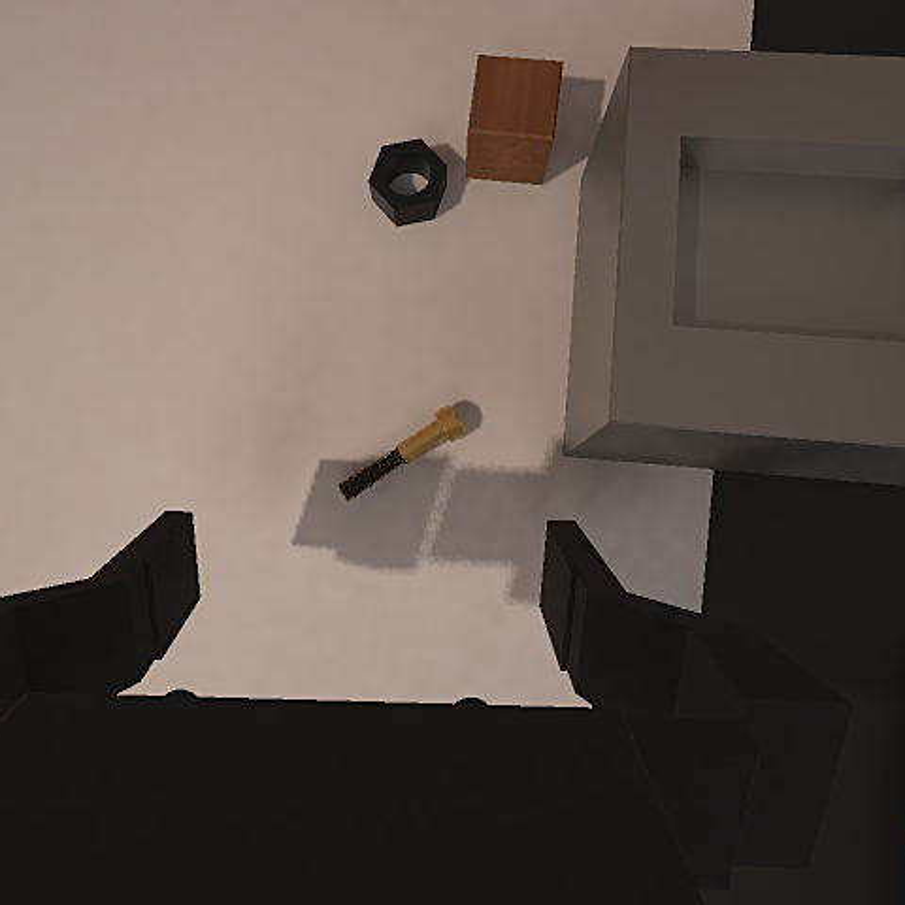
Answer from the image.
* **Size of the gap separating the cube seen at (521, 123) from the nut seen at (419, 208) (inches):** 0.2 in
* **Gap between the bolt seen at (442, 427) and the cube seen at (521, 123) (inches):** 2.7 in
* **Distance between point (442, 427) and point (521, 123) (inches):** 3.2 in
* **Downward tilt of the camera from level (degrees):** 82 deg
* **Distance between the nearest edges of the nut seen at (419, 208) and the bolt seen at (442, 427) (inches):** 2.2 in
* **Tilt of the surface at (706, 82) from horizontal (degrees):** 0 deg
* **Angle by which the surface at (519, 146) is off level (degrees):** 89 deg
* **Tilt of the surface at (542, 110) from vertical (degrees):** 90 deg
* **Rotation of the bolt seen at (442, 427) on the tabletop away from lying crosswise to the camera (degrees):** 34 deg
